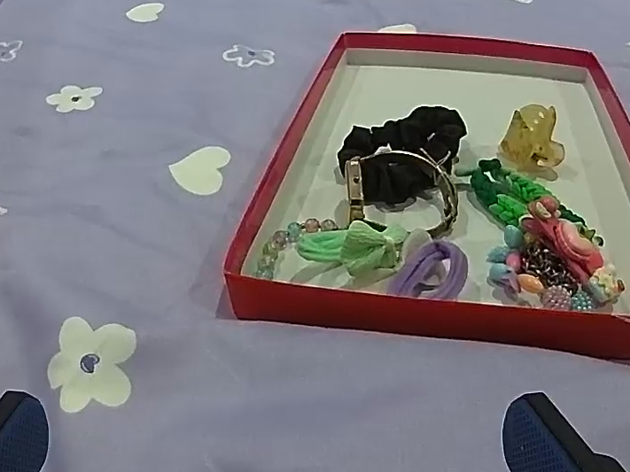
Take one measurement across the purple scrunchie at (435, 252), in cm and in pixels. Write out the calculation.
True size ≈ 2.8 cm
Edges: (404, 266), (467, 271)
Size in pixels = √((467 - 404)² + (271 - 266)²) = 63 px
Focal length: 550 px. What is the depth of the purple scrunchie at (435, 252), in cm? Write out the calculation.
Depth = focal length · true size / size in pixels = 550 · 2.8 / 63 = 24.4 cm
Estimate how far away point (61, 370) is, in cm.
21.0
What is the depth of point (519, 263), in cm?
23.8
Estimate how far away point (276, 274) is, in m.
0.26
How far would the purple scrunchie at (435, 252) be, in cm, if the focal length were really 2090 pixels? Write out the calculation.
Depth = focal length · true size / size in pixels = 2090 · 2.8 / 63 = 92.9 cm
